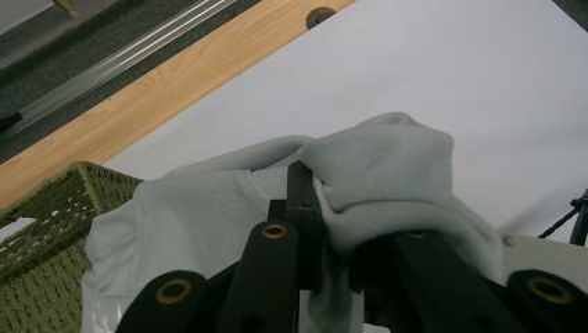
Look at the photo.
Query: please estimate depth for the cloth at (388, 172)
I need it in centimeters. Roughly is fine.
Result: 8 cm.
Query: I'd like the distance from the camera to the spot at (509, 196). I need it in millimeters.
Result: 346 mm.
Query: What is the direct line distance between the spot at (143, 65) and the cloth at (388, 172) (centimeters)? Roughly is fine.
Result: 129 cm.
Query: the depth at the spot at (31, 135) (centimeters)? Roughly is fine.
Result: 114 cm.
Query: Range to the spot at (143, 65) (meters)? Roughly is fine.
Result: 1.15 m.
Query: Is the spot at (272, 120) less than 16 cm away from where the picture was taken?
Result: Nope.
